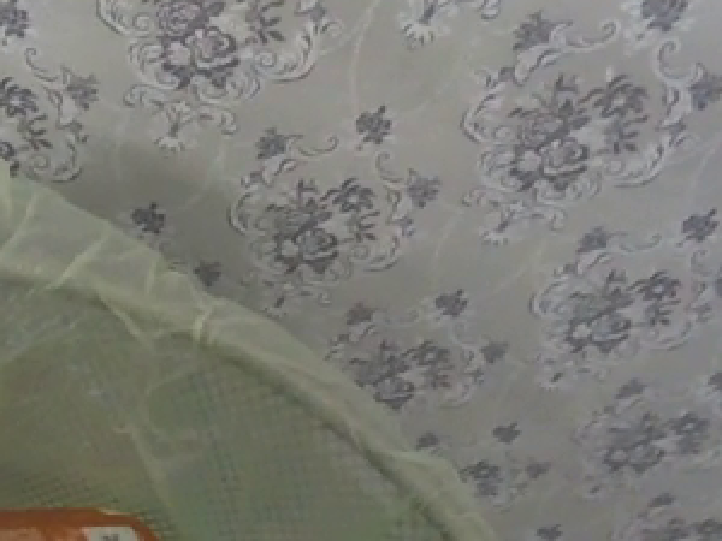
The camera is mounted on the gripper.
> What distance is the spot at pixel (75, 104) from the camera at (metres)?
0.291
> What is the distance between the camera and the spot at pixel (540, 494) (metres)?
0.450
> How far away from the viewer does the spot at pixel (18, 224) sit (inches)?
7.5
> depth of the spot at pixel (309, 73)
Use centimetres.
28.6
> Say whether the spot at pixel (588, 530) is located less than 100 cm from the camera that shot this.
yes
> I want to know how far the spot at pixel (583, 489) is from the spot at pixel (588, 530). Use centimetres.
3.7
